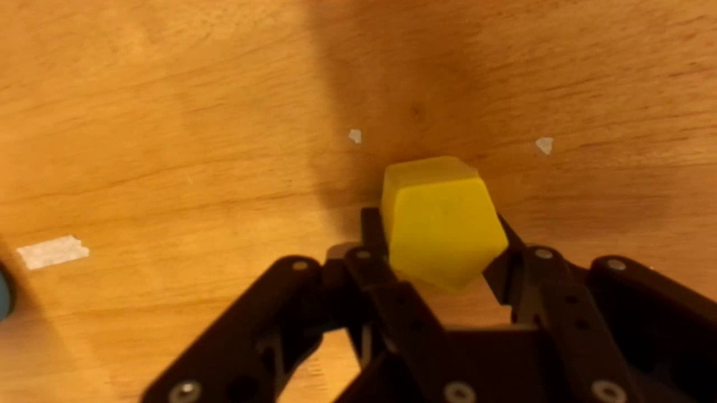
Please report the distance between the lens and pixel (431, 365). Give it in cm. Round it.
approximately 7 cm
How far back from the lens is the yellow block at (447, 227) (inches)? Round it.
approximately 5 in
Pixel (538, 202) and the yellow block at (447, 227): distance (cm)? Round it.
approximately 6 cm
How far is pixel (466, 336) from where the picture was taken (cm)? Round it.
approximately 9 cm
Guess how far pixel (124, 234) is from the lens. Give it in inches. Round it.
approximately 8 in
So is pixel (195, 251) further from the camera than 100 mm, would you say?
yep
